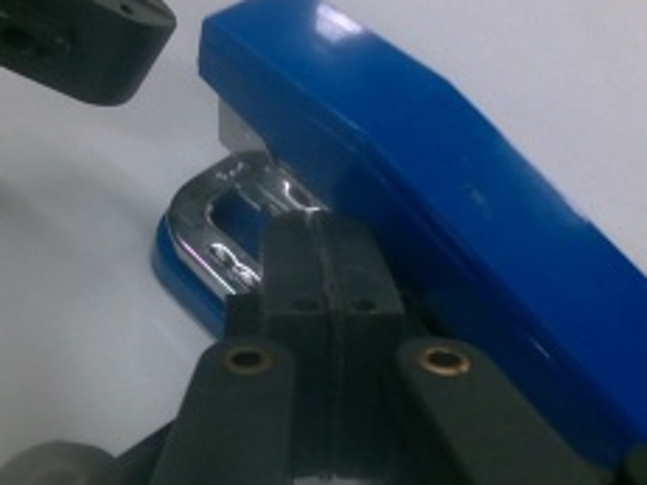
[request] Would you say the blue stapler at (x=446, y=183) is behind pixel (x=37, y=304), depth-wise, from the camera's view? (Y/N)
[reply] N
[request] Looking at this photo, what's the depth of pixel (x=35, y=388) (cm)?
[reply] 12.0 centimeters
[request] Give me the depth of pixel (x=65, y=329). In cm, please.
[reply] 12.9 centimeters
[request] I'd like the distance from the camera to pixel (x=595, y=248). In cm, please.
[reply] 9.7 centimeters
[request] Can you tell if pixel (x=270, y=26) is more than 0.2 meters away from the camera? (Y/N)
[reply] N
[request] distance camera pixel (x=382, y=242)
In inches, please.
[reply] 3.6 inches
